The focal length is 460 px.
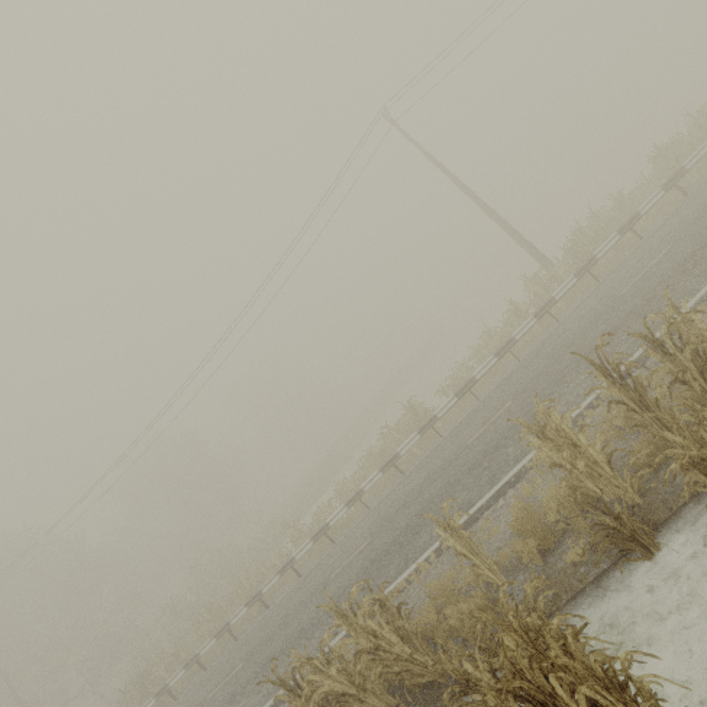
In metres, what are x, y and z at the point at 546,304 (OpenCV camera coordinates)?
(6.87, -1.75, 16.33)

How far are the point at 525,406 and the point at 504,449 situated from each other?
1.59m

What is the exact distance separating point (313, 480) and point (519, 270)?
34327 millimetres

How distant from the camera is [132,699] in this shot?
22.8 metres

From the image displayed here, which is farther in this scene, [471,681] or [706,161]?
[706,161]

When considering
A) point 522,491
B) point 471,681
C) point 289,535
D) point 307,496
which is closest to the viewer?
point 471,681

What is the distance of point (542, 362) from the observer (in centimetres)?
1348

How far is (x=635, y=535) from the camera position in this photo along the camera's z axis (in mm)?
5340

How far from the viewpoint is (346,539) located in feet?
55.2

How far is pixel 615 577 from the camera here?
5.92m

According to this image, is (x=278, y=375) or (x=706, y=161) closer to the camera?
(x=706, y=161)

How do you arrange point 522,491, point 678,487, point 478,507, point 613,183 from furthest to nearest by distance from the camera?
point 613,183 > point 478,507 > point 522,491 > point 678,487

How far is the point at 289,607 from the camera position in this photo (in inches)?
626

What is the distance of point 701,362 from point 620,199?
14602mm

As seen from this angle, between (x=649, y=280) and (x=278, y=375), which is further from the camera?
(x=278, y=375)

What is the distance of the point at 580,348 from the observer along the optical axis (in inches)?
462

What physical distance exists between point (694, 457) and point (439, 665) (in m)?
4.29

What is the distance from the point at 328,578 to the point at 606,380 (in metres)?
11.5

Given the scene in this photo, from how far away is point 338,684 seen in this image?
22.7 ft

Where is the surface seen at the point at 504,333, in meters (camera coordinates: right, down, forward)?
(6.83, -0.92, 20.83)
